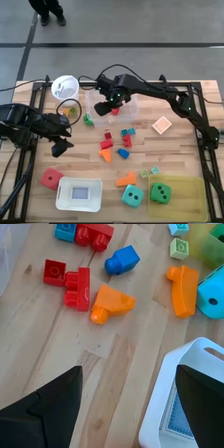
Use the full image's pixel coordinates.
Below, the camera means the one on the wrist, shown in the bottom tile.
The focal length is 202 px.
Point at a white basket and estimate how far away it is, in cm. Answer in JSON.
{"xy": [197, 356], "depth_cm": 35.4}
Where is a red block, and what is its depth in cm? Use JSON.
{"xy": [77, 288], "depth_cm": 32.3}
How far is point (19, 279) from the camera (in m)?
0.31
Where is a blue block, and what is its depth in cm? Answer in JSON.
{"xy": [120, 260], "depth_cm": 34.4}
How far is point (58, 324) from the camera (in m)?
0.32
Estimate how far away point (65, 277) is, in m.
0.32
